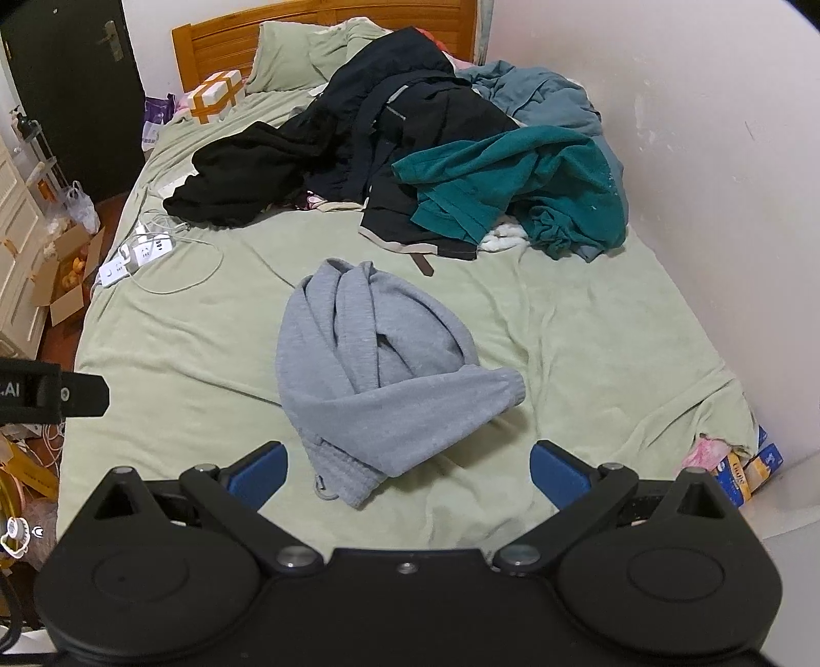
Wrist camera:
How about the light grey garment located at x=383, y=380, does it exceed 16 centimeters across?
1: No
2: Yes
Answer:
2
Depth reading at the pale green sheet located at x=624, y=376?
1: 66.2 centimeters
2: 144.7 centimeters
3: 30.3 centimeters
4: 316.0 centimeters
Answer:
1
